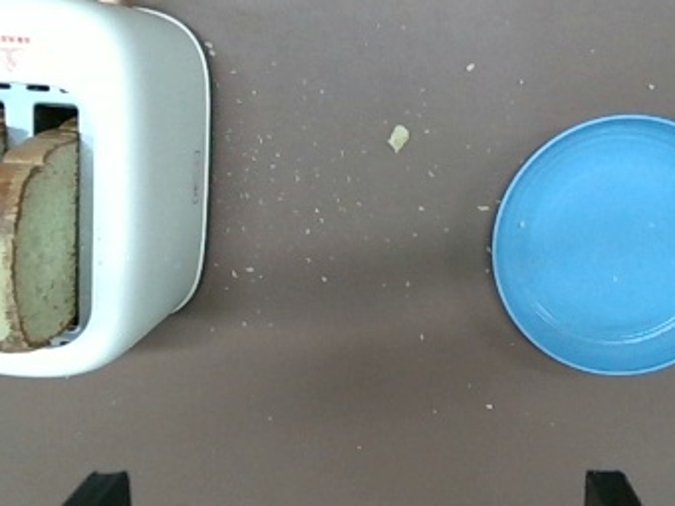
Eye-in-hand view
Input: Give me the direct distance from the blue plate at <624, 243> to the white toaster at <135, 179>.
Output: I get 35.8 cm.
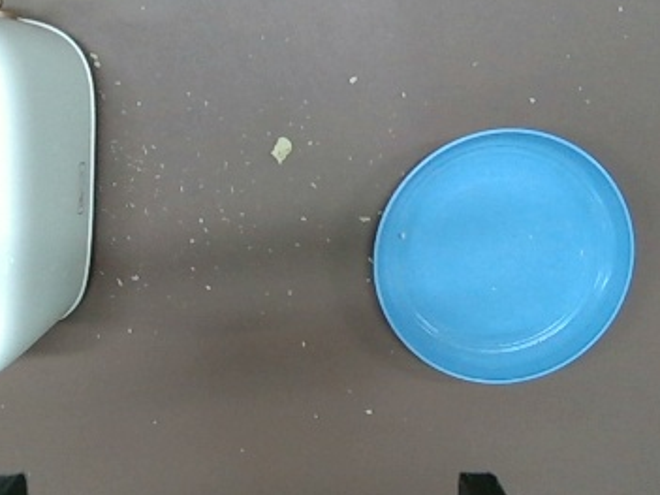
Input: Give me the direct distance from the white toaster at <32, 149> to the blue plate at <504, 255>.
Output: I get 35.6 cm.
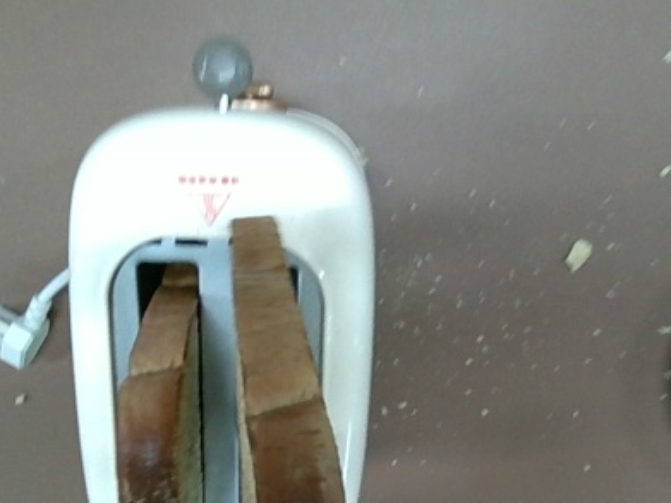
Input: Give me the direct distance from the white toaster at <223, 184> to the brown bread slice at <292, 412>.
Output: I get 14.4 cm.
